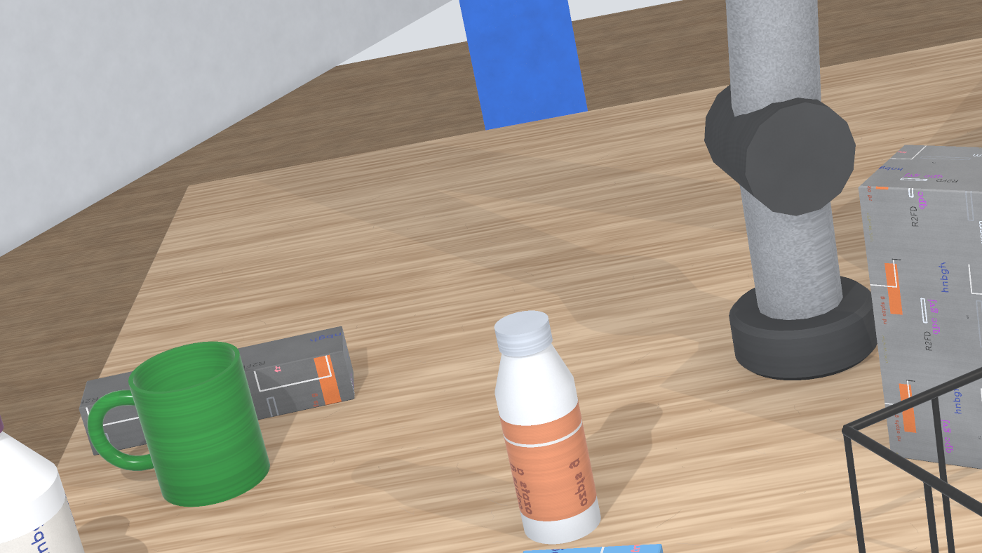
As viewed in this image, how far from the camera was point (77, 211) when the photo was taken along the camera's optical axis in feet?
15.080

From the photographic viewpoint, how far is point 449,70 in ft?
16.932

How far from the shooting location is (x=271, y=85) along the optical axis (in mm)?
5209

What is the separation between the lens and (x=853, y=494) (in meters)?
0.801

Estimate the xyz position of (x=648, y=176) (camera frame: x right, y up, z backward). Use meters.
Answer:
(0.134, 0.085, -1.514)

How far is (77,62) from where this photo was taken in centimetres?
457.0

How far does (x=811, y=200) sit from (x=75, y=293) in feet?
10.422

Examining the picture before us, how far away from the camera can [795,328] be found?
1108mm

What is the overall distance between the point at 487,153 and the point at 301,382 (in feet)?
1.632

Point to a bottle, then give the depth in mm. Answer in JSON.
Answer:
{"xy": [543, 432], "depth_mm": 968}

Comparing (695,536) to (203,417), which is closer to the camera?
(695,536)

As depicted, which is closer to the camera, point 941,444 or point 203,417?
point 941,444

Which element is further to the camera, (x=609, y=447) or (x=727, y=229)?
(x=727, y=229)

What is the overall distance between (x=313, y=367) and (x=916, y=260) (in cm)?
44.0

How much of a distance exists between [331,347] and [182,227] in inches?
18.14

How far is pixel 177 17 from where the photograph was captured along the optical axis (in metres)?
4.869

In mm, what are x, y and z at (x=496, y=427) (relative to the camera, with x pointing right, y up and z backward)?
(3, -97, -1140)

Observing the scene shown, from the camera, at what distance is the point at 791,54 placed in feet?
3.462
